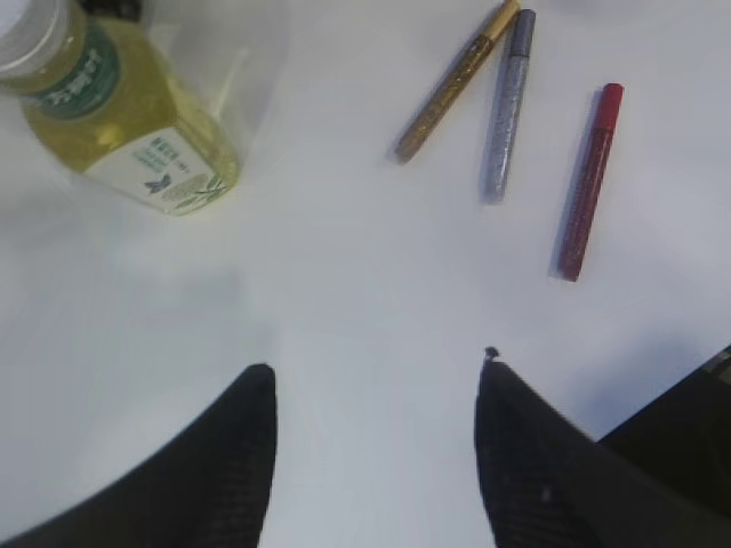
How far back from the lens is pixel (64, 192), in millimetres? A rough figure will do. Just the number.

375

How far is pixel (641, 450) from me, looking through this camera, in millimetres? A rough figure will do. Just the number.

390

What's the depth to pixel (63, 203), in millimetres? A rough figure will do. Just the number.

374

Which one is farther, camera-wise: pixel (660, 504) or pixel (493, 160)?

pixel (493, 160)

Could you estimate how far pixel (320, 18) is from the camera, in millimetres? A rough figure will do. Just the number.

385

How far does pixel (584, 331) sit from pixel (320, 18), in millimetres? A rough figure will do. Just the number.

271

